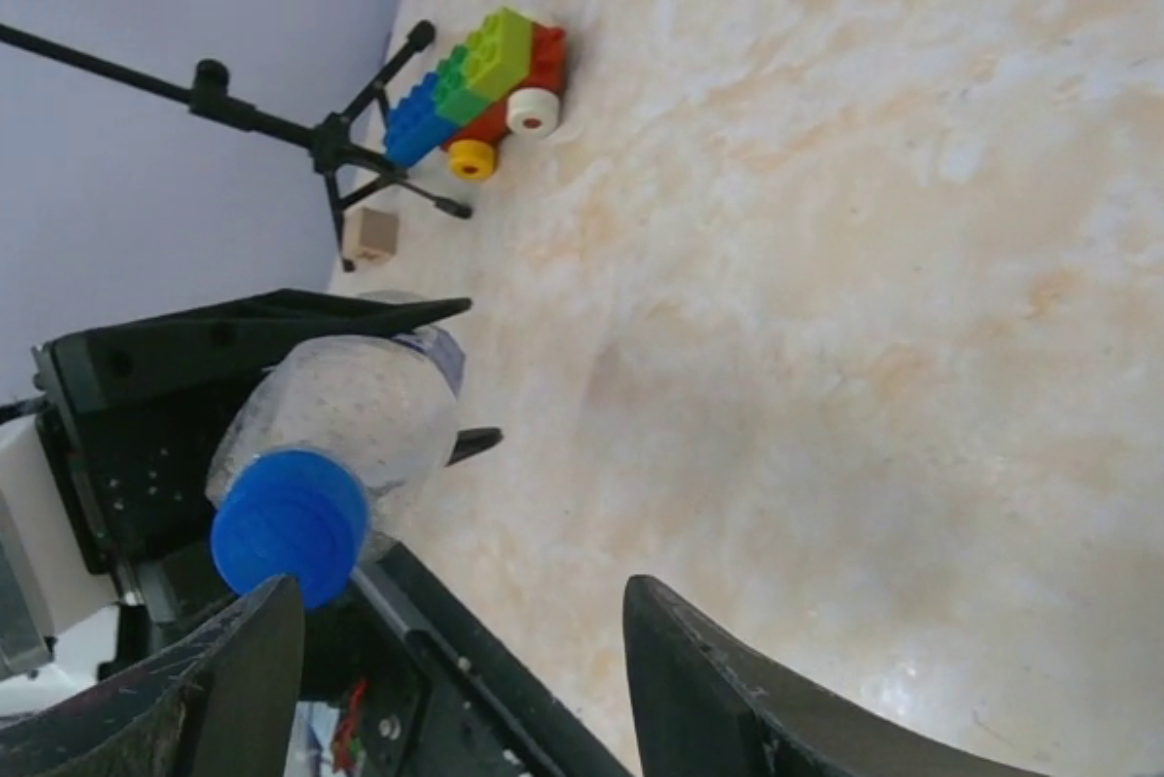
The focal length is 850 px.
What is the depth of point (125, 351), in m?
0.230
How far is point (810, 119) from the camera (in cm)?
30.7
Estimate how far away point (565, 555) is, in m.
0.395
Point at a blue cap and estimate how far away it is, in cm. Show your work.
Location: (294, 515)
Edge pixels: (218, 510), (362, 541)
Size in pixels = √((362 − 218)² + (541 − 510)²) = 147 px
Physical size ≈ 2.9 cm
Depth = focal length × physical size ÷ size in pixels = 850 × 2.9 ÷ 147 = 16.8 cm
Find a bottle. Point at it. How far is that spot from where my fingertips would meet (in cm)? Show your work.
Where the fingertips would meet: at (464, 589), depth ≈ 14.9 cm
Bottle: at (351, 437), depth ≈ 21.7 cm
Ahead = object depth − fingertip depth = 21.7 − 14.9 = 6.8 cm
Right of the fingertips ≈ -3.1 cm
Down from the fingertips ≈ -3.0 cm
Straight-line distance = √(ahead² + right² + down²) = √(6.8² + (-3.1)² + (-3.0)²) = 8.1 cm
